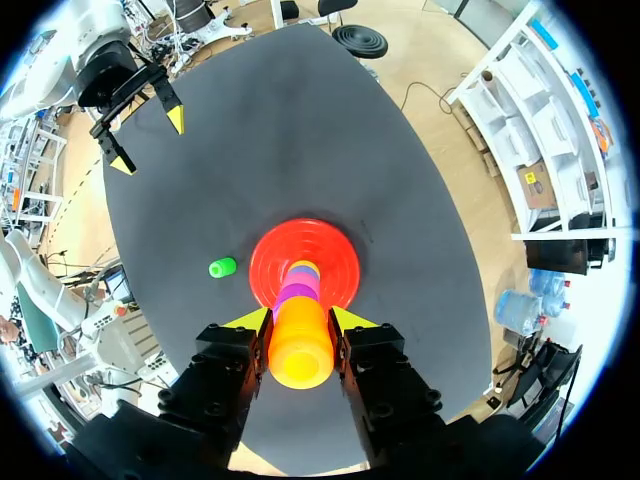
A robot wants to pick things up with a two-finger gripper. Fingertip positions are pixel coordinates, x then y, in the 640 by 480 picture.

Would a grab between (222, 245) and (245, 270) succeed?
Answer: No

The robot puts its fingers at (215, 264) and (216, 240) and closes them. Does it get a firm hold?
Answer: No

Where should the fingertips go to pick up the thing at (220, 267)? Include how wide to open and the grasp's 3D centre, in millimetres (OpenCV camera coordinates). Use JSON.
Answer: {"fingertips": [[220, 253], [229, 280]], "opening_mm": 45, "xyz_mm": [-130, 52, 312]}

